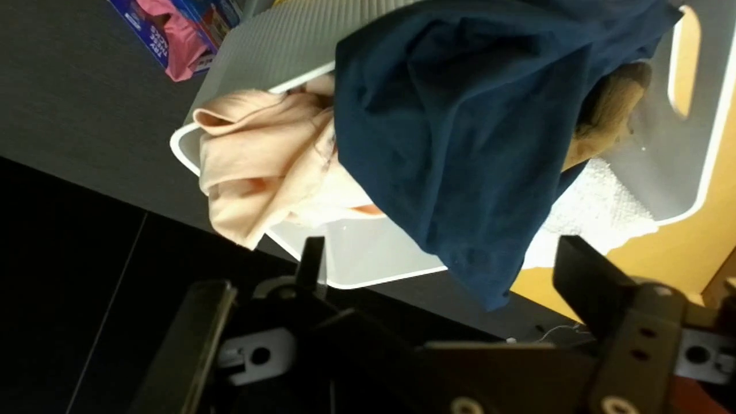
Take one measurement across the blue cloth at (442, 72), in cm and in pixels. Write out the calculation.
Actual size ≈ 13.2 cm
Edges: (366, 26), (567, 149)
Apparent size = sqrt((567 - 366)^2 + (149 - 26)^2) = 236 px
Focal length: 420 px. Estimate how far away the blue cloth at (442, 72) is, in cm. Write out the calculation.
Depth = focal length * actual size / apparent size = 420 * 13.2 / 236 = 23.5 cm
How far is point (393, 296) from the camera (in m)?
2.370
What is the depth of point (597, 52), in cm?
26.7
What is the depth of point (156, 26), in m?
1.060
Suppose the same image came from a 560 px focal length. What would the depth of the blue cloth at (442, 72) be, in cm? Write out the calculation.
Depth = focal length * actual size / apparent size = 560 * 13.2 / 236 = 31.3 cm
